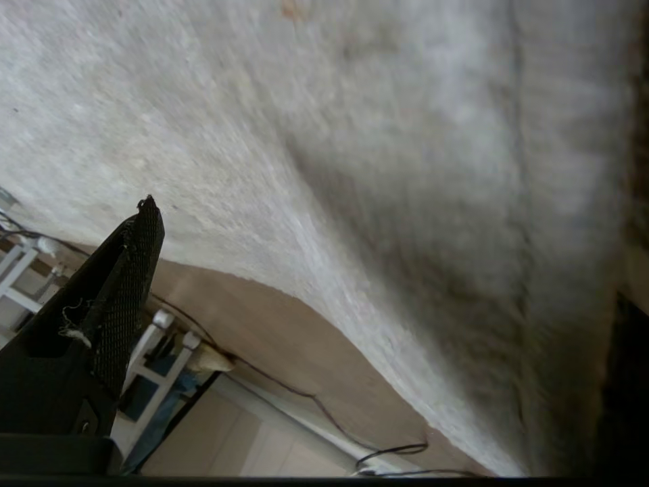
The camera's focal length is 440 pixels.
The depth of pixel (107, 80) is 240 millimeters.
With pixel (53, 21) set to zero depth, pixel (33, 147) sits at 213 millimeters.
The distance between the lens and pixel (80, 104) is 286 millimeters.
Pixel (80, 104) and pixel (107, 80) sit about 62 millimeters from each other.
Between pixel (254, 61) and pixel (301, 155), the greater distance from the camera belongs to pixel (301, 155).
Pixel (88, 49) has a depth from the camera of 221 millimeters.
